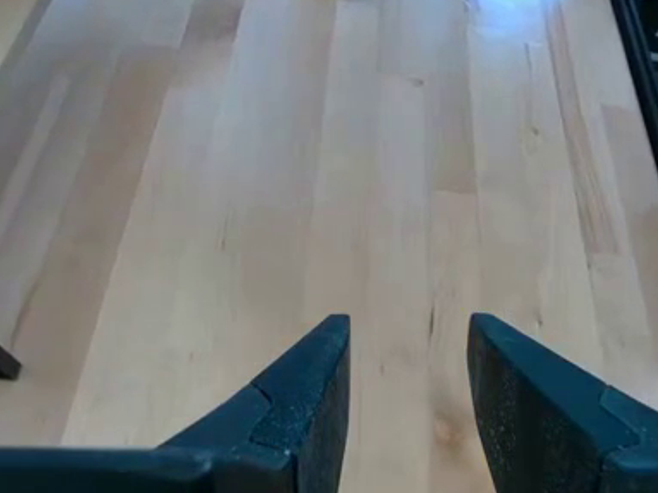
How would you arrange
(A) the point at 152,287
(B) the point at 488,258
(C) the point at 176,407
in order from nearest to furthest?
(C) the point at 176,407, (A) the point at 152,287, (B) the point at 488,258

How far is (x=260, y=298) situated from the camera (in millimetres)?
417

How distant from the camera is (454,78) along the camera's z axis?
0.56 meters

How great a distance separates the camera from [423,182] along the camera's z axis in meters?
0.49

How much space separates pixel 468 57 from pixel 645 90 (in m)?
0.20

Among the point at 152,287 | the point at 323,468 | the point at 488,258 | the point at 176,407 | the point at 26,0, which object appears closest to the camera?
the point at 323,468

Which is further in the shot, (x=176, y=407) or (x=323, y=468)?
(x=176, y=407)

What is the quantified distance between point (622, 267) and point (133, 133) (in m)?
0.44

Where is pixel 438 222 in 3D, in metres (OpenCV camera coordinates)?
(0.094, -0.020, 0.470)

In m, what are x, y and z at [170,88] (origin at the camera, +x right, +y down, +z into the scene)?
(-0.142, -0.142, 0.503)

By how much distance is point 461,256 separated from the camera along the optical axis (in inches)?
17.94

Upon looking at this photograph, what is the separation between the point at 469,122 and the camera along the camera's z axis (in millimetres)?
530

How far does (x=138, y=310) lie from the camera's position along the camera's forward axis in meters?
0.40

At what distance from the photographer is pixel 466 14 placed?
61.0cm

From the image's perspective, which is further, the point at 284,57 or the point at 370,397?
the point at 284,57

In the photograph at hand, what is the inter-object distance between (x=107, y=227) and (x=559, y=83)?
1.527 feet

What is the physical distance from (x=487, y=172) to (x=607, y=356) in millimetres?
187

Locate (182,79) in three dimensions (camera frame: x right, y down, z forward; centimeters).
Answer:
(-13.3, -15.2, 51.1)

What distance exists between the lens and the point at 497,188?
49.6cm

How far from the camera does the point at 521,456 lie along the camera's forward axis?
0.08 m

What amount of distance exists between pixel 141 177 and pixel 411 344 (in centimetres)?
25.2

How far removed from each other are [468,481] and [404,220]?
20.6 centimetres

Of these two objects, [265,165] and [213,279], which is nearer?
[213,279]
